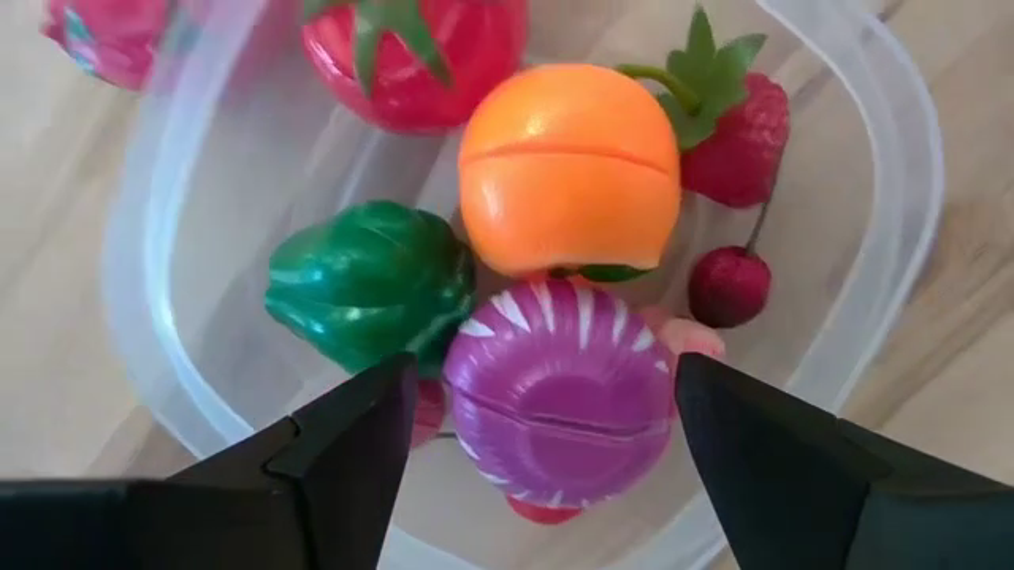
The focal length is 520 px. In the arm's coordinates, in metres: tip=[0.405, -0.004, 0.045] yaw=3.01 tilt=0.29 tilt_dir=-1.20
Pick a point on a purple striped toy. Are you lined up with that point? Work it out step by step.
Purple striped toy: at (553, 388)
Going straight down, the gripper lands at: (558, 380)
Offset right in the image ≈ 0.000 m
Offset up in the image ≈ 0.001 m
Image right, in the arm's axes = (cos(yaw), sin(yaw)) = (cos(3.01), sin(3.01)) = (-0.991, 0.131)
Image up, in the arm's axes = (-sin(yaw), cos(yaw)) = (-0.131, -0.991)
Move = offset right · image right + offset up · image up = 0.000 · (-0.991, 0.131) + 0.001 · (-0.131, -0.991) = (0.000, -0.001) m
Goal = tip + move = (0.405, -0.004) + (0.000, -0.001) = (0.405, -0.005) m
Distance to move = √(0.000² + (-0.001)²) = 0.001 m
Lined up (within 0.02 m)? 0.001 < 0.02, so yes
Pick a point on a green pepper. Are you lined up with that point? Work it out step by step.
Green pepper: at (368, 285)
Going straight down, the gripper lands at: (558, 380)
Offset right in the image ≈ -0.043 m
Offset up in the image ≈ 0.020 m
Image right, in the arm's axes = (cos(yaw), sin(yaw)) = (cos(3.01), sin(3.01)) = (-0.991, 0.131)
Image up, in the arm's axes = (-sin(yaw), cos(yaw)) = (-0.131, -0.991)
Move = offset right · image right + offset up · image up = -0.043 · (-0.991, 0.131) + 0.020 · (-0.131, -0.991) = (0.040, -0.025) m
Goal = tip + move = (0.405, -0.004) + (0.040, -0.025) = (0.445, -0.029) m
Distance to move = √(0.040² + (-0.025)²) = 0.047 m
Lined up (within 0.02 m)? 0.047 ≥ 0.02, so no
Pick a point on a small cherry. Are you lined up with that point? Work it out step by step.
Small cherry: at (729, 285)
Going straight down, the gripper lands at: (558, 380)
Offset right in the image ≈ 0.045 m
Offset up in the image ≈ 0.017 m
Image right, in the arm's axes = (cos(yaw), sin(yaw)) = (cos(3.01), sin(3.01)) = (-0.991, 0.131)
Image up, in the arm's axes = (-sin(yaw), cos(yaw)) = (-0.131, -0.991)
Move = offset right · image right + offset up · image up = 0.045 · (-0.991, 0.131) + 0.017 · (-0.131, -0.991) = (-0.047, -0.011) m
Goal = tip + move = (0.405, -0.004) + (-0.047, -0.011) = (0.358, -0.015) m
Distance to move = √((-0.047)² + (-0.011)²) = 0.048 m
Lined up (within 0.02 m)? 0.048 ≥ 0.02, so no
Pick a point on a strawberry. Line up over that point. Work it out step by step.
Strawberry: at (742, 135)
Going straight down, the gripper lands at: (558, 380)
Offset right in the image ≈ 0.043 m
Offset up in the image ≈ 0.055 m
Image right, in the arm's axes = (cos(yaw), sin(yaw)) = (cos(3.01), sin(3.01)) = (-0.991, 0.131)
Image up, in the arm's axes = (-sin(yaw), cos(yaw)) = (-0.131, -0.991)
Move = offset right · image right + offset up · image up = 0.043 · (-0.991, 0.131) + 0.055 · (-0.131, -0.991) = (-0.050, -0.049) m
Goal = tip + move = (0.405, -0.004) + (-0.050, -0.049) = (0.355, -0.053) m
Distance to move = √((-0.050)² + (-0.049)²) = 0.070 m
Lined up already (within 0.02 m)? 0.070 ≥ 0.02, so no
